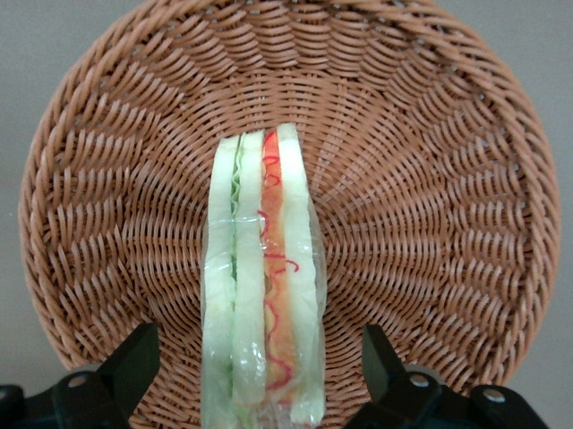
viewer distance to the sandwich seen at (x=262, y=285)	14.4 centimeters
